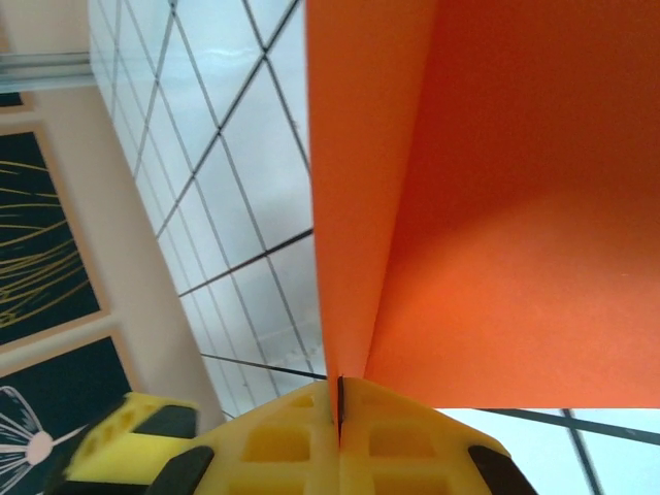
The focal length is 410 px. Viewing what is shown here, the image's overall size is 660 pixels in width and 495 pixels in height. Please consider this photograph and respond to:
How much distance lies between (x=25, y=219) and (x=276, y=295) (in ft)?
1.742

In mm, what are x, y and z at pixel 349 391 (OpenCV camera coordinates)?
(4, 28, 82)

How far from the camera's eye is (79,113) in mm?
678

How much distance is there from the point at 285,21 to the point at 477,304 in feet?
0.532

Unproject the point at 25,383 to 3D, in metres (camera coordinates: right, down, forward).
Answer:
(-0.444, 0.191, 0.588)

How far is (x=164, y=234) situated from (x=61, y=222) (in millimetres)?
189

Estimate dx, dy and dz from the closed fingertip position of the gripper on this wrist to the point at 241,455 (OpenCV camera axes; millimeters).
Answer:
(-16, -3, -30)

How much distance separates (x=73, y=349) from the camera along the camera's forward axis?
62.2cm

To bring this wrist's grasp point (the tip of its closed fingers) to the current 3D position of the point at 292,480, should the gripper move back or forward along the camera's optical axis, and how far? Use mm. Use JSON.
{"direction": "back", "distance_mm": 35}

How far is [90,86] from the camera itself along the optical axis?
0.686 m

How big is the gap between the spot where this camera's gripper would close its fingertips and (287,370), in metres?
0.275

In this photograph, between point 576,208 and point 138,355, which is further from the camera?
point 138,355

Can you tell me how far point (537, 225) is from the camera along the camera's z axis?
12.6cm

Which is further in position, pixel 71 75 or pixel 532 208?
pixel 71 75

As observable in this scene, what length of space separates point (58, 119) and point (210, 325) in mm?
446

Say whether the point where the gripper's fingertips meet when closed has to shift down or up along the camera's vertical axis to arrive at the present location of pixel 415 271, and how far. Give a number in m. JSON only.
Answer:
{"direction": "up", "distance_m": 0.026}

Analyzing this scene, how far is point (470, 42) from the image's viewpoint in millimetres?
123

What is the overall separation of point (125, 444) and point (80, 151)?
640 millimetres

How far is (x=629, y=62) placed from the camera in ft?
0.316

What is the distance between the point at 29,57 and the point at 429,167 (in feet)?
2.471

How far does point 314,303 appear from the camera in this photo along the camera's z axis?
275 mm

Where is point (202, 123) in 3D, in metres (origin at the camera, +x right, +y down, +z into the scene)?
(-0.105, -0.106, 0.334)

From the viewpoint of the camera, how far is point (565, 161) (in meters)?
0.114

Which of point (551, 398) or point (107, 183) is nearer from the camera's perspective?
point (551, 398)

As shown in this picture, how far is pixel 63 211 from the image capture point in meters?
0.646

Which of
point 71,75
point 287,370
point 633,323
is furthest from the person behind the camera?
point 71,75

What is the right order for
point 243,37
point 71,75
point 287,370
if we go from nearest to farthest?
point 243,37 < point 287,370 < point 71,75
